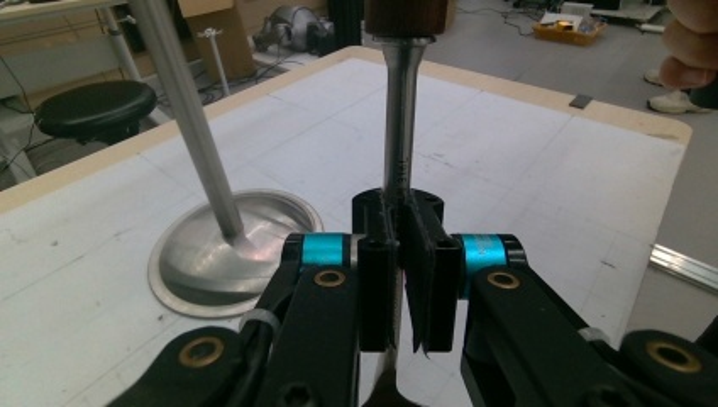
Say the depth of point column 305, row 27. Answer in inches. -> 94.5 inches
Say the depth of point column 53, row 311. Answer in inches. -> 11.0 inches
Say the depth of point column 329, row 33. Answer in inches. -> 92.5 inches
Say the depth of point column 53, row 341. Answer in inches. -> 10.2 inches
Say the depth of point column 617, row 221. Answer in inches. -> 12.8 inches
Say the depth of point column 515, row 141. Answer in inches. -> 16.9 inches
